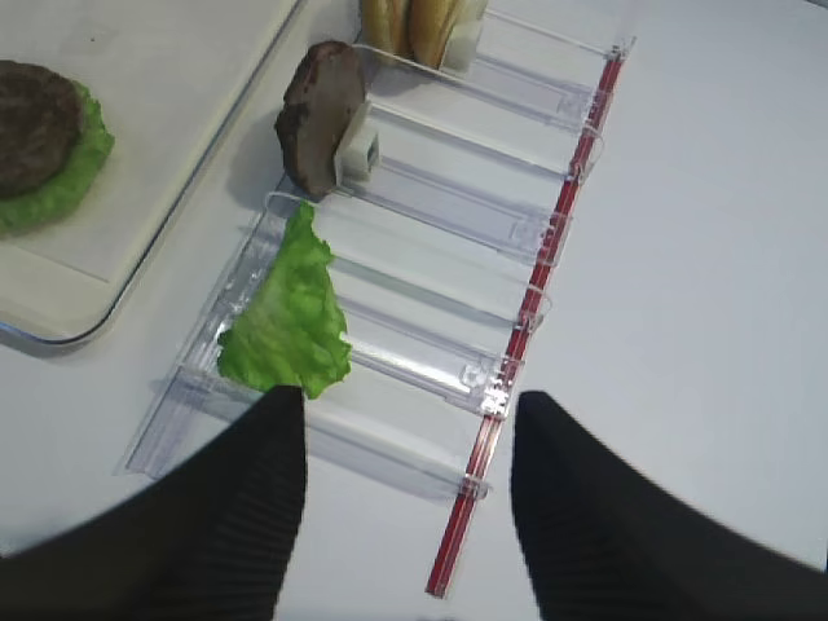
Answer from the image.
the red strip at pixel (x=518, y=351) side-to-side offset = right by 64 mm
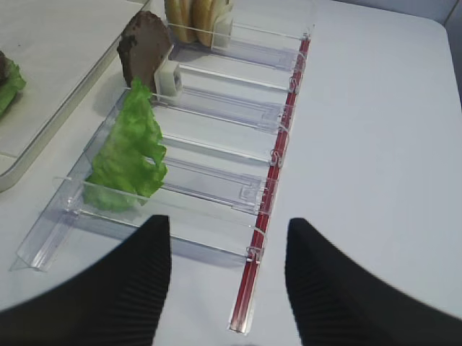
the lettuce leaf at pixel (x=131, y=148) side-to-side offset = left by 80 mm
